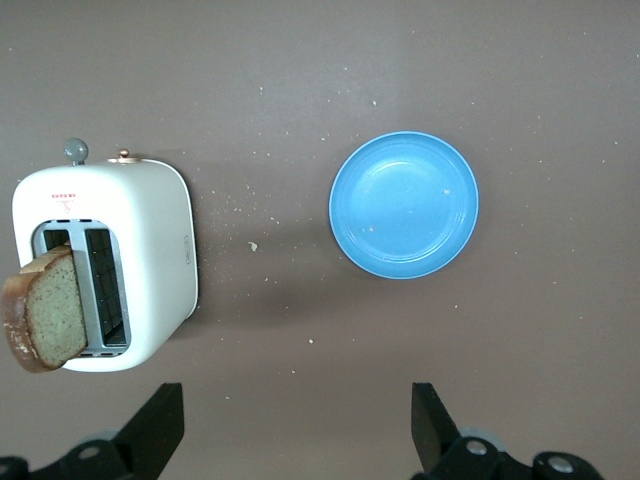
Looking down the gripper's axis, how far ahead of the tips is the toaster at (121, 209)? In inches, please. 8.7 in.
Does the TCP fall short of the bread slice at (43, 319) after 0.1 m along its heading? Yes.
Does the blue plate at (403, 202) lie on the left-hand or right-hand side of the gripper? Right.
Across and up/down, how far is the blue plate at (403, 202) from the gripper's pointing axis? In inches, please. Right 4.7 in, then up 3.4 in.
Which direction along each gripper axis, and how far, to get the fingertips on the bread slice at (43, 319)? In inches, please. Left 9.6 in, then down 0.9 in, then forward 7.2 in.
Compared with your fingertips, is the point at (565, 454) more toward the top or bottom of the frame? Bottom.
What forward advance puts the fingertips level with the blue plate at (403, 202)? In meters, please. 0.377 m.
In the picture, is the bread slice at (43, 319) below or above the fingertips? Above.
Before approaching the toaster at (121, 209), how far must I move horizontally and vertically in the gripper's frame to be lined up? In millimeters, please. Left 188 mm, then up 77 mm.
